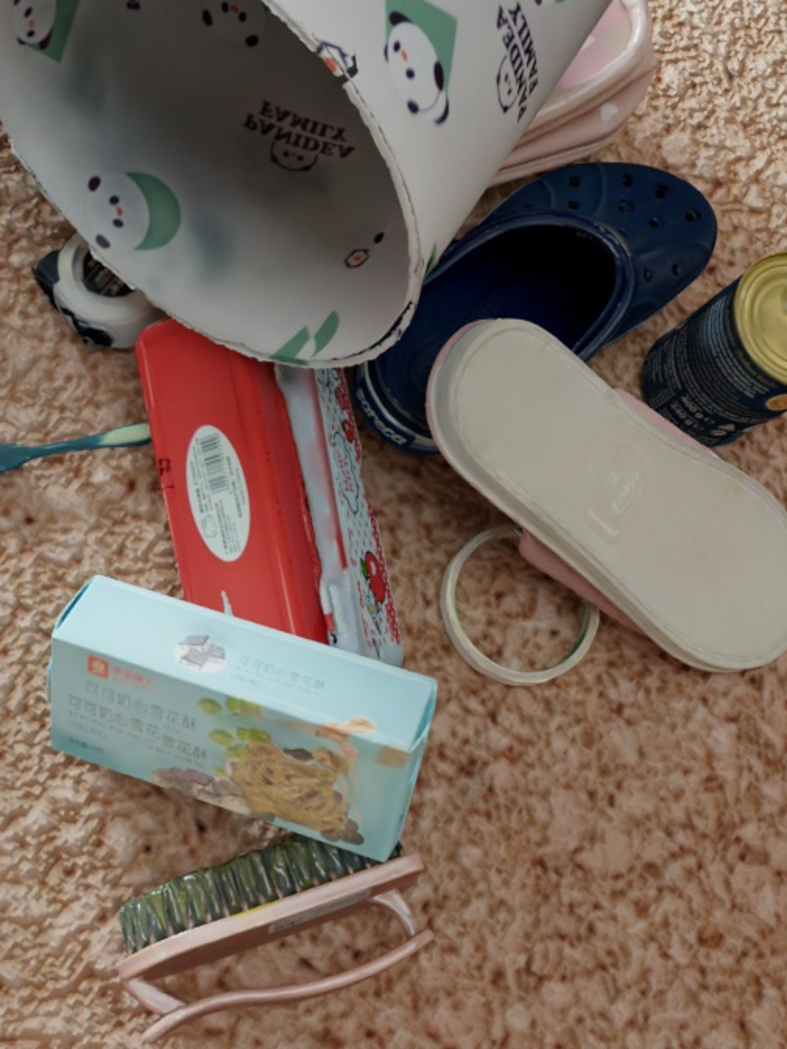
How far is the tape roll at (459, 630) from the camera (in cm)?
76.3
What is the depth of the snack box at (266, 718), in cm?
65.6
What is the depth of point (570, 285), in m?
0.72
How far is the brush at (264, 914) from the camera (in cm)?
66.6
